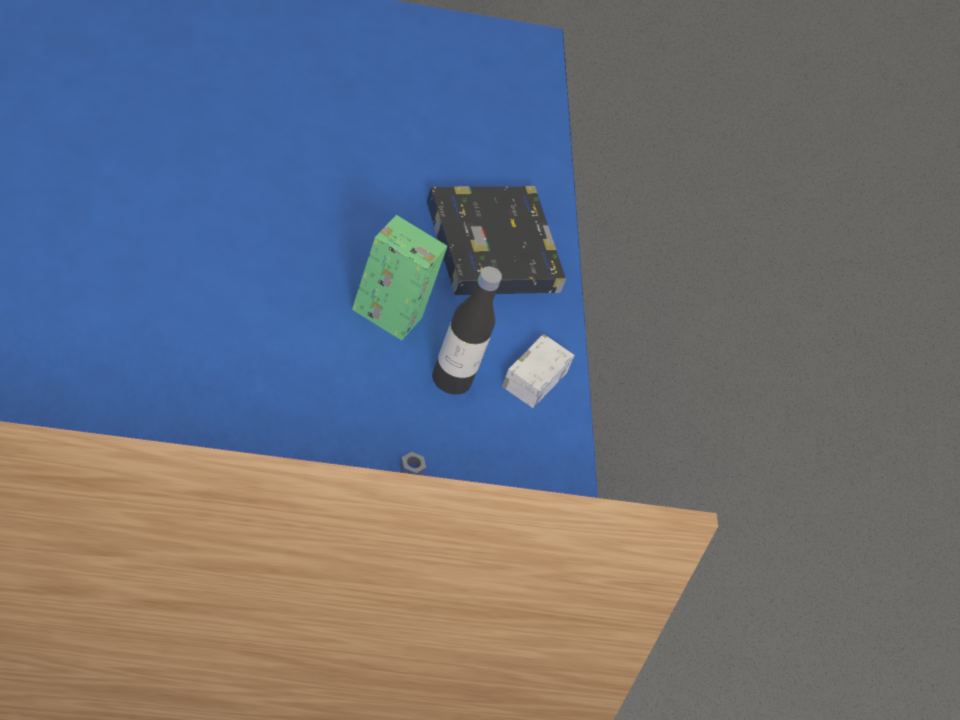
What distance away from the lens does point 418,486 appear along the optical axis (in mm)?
2957

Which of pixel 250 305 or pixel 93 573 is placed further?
pixel 250 305

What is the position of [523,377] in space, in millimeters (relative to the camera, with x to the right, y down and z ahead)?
(63, 25, 3609)

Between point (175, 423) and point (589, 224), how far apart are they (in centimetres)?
158.2

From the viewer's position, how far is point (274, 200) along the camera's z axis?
3.771m

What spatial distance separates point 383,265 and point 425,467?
0.305 metres

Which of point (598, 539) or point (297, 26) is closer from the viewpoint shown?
point (598, 539)

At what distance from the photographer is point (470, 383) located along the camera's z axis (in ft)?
11.845

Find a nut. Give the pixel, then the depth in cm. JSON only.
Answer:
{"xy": [415, 461], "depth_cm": 350.6}

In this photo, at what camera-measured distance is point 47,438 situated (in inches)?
112.91

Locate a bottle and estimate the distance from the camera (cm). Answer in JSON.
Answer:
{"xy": [467, 336], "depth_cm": 351.6}

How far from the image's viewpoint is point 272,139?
12.639ft

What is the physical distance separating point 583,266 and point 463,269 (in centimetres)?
107.7

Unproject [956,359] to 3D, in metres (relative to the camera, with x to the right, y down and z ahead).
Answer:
(0.931, -0.001, 4.871)

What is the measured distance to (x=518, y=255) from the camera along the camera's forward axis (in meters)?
3.776

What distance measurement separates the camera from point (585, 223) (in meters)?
4.858

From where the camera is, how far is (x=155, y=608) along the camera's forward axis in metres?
3.130

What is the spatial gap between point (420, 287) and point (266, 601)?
0.627 m

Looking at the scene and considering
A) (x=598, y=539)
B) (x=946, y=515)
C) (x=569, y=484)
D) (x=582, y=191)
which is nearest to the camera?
(x=598, y=539)
